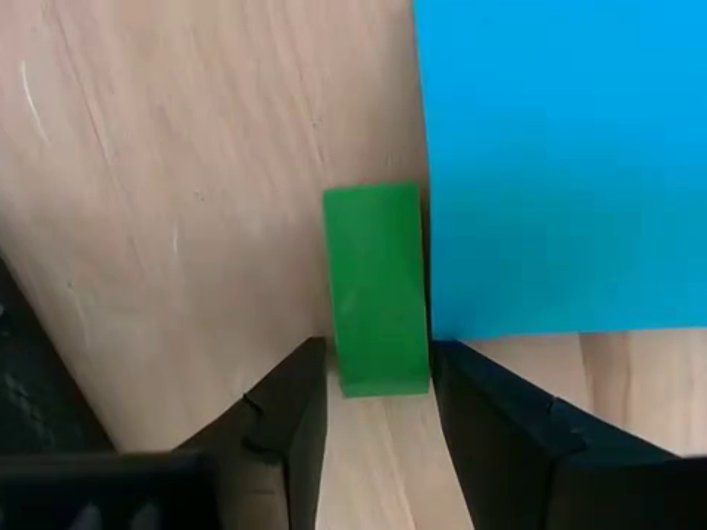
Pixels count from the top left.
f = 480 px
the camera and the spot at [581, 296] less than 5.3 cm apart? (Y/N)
N
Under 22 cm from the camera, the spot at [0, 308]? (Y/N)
Y
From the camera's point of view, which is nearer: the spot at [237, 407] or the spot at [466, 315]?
the spot at [237, 407]
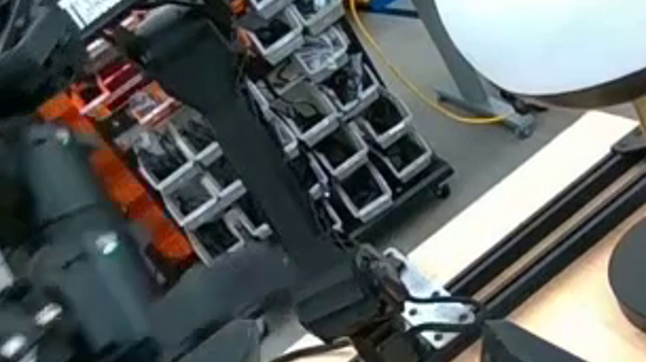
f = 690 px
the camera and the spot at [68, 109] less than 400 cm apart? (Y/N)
Y
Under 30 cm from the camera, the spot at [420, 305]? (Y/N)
N
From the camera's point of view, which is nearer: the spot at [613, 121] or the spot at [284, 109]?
the spot at [613, 121]
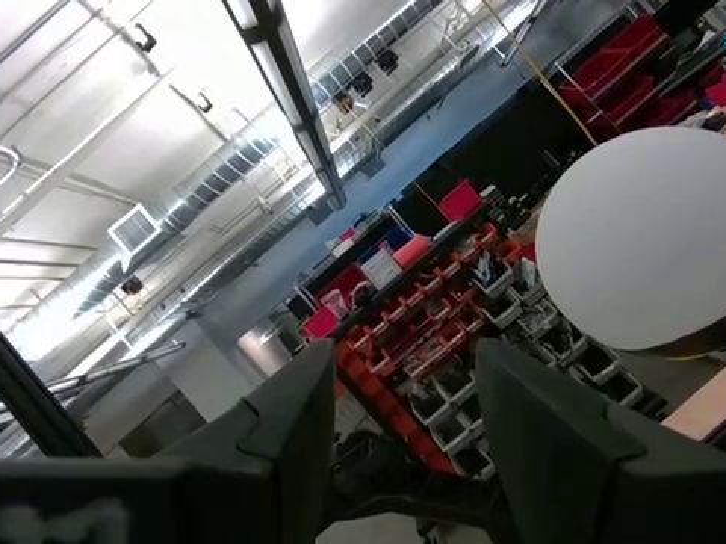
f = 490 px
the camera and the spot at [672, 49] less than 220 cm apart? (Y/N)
N
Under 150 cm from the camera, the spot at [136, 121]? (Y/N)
N
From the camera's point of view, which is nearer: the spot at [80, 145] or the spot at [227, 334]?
the spot at [80, 145]
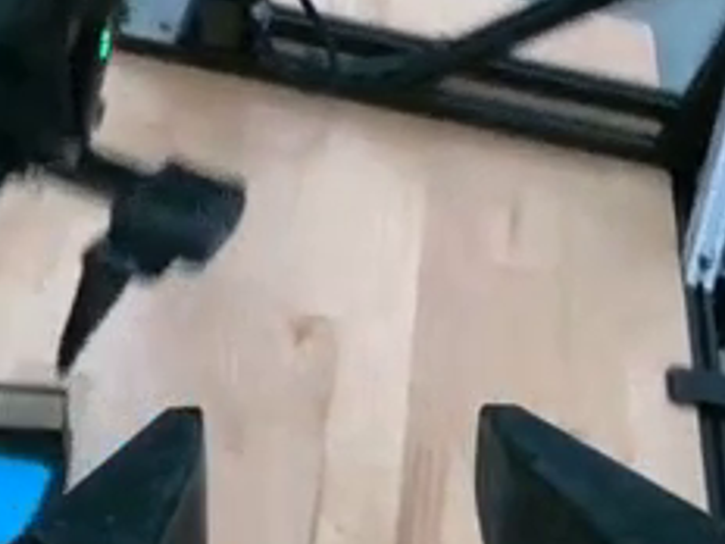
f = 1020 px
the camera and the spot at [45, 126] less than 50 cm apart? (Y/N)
Y
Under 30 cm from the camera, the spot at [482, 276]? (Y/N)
N
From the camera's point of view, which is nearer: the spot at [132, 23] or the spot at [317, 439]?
the spot at [317, 439]
